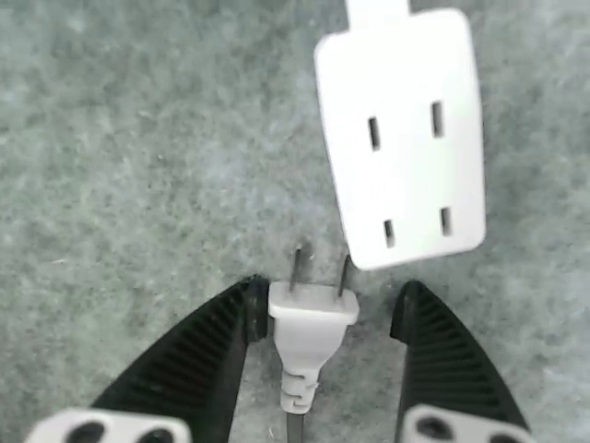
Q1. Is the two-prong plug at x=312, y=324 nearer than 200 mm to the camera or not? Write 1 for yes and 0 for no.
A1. 1

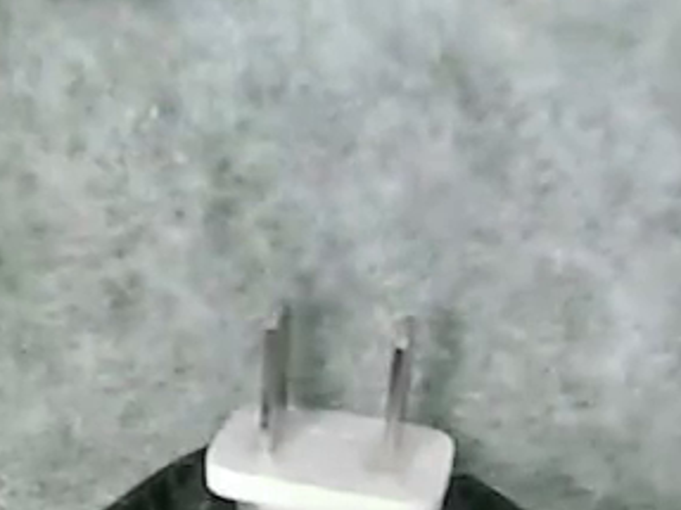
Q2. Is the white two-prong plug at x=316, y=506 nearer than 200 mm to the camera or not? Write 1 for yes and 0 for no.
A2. 1

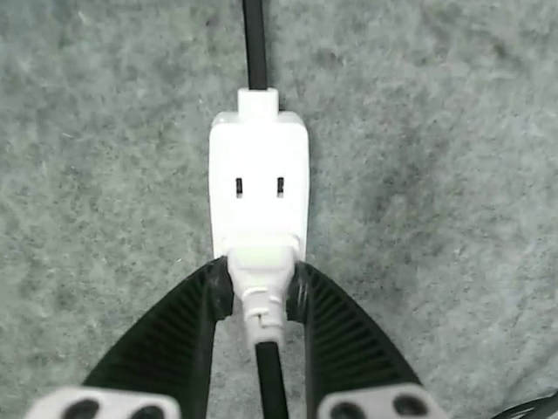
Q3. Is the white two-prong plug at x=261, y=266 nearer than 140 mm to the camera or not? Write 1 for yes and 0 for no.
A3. 1

